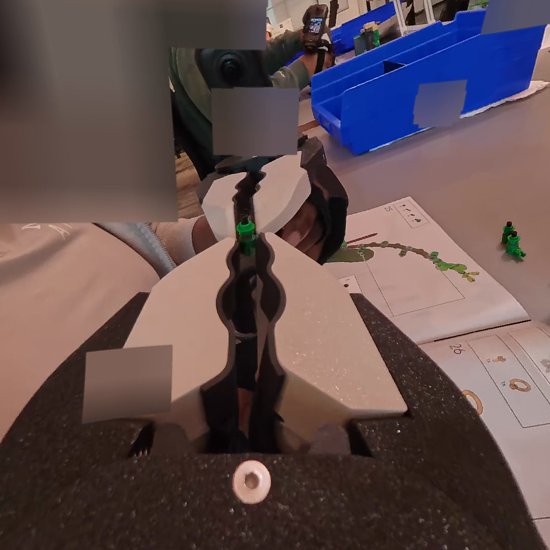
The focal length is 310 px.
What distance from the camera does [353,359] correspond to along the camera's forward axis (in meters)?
0.076

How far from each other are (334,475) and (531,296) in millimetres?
246

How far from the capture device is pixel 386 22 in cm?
126.8

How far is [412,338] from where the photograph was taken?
0.771 ft

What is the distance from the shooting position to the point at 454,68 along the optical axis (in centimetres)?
44.6

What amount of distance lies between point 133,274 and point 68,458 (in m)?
0.238

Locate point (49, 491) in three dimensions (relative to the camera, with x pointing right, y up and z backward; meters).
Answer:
(-0.037, -0.035, -0.050)

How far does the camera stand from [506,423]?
18.0 centimetres

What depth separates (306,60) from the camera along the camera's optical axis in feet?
2.831

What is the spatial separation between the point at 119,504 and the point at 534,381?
0.222 m

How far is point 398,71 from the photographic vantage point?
1.429ft

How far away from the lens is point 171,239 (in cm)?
36.6

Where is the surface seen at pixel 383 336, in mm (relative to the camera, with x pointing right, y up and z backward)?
(27, -15, -83)

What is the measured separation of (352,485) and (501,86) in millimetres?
614

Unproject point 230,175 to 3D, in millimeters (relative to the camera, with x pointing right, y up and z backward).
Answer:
(-32, 70, -214)

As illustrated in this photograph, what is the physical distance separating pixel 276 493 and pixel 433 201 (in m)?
0.368

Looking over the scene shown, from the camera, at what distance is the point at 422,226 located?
32.7cm
